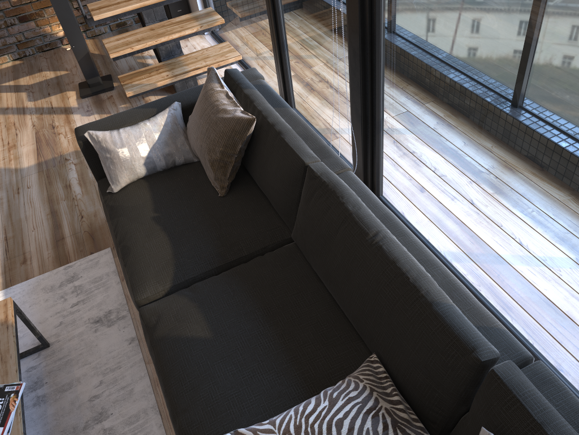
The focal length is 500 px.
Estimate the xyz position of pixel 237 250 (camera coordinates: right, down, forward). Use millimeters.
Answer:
(-216, 105, 2074)

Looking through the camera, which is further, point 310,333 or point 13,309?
point 13,309

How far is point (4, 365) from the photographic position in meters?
1.80

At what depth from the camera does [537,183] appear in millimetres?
1562

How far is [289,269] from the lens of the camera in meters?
1.94

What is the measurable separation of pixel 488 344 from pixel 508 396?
15cm

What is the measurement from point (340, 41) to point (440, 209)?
0.94 metres

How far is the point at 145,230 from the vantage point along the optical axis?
218 cm

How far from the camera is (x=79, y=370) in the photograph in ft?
7.08

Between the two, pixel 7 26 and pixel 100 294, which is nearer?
pixel 100 294

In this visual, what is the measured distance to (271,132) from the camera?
211cm

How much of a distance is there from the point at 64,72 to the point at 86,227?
2141mm

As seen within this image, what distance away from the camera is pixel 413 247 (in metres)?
1.66

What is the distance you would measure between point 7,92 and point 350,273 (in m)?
3.79

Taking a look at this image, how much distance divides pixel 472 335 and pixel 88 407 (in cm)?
155

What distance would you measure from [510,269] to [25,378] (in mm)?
2043

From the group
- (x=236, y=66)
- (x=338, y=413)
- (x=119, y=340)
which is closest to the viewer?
(x=338, y=413)

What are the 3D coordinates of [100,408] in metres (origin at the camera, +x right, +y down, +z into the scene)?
(-0.76, 0.74, 2.02)

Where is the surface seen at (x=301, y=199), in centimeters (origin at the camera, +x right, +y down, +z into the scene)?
(5, -10, 191)

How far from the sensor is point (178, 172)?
2.46 m

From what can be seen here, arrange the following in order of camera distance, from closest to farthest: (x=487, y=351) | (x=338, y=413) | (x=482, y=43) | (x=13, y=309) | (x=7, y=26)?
(x=487, y=351) → (x=338, y=413) → (x=482, y=43) → (x=13, y=309) → (x=7, y=26)

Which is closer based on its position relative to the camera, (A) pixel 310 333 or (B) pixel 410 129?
(A) pixel 310 333

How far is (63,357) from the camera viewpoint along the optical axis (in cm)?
221
